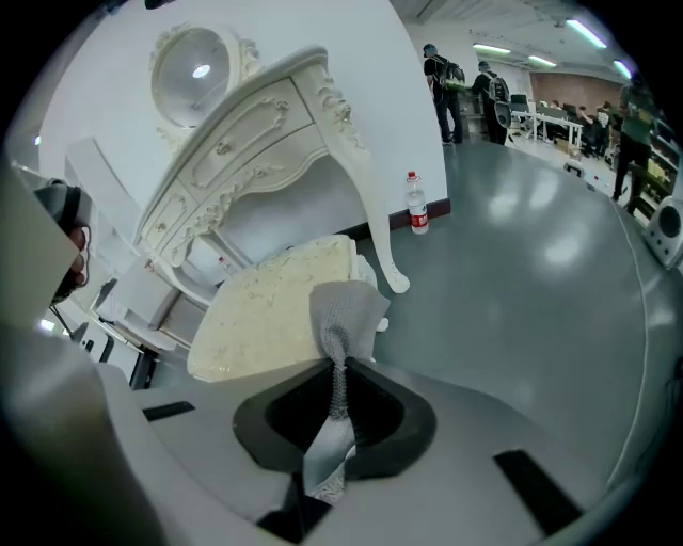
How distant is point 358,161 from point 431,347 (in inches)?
23.12

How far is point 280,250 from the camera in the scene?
1.013 metres

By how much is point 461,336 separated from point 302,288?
1.813ft

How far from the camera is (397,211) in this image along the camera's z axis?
0.833 metres

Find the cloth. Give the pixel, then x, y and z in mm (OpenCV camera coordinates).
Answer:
(347, 311), at (4, 28, 118)

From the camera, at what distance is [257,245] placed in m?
0.983

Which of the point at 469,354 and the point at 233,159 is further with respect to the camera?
the point at 469,354

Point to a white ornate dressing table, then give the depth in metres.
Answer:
(257,139), 0.257 metres

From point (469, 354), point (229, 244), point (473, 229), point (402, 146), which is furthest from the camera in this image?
point (229, 244)

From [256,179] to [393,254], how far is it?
66.2 centimetres

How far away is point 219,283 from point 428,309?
154.8cm

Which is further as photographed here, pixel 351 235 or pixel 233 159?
pixel 351 235

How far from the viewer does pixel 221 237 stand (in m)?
0.877

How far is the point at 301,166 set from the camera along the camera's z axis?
0.311 m

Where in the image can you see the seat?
(267,319)

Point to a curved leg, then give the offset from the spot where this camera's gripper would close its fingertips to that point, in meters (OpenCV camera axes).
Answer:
(376,219), offset (0.097, -0.200, 0.300)

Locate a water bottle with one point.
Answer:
(417, 203)

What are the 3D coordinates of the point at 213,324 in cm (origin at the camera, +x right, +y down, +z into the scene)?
(-23.4, 9.1, 24.1)

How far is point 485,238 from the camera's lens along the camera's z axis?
627 millimetres

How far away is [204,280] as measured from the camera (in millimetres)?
1142

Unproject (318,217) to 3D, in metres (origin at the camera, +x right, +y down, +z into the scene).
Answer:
(-0.131, -0.324, 0.866)

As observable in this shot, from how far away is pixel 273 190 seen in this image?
346 millimetres
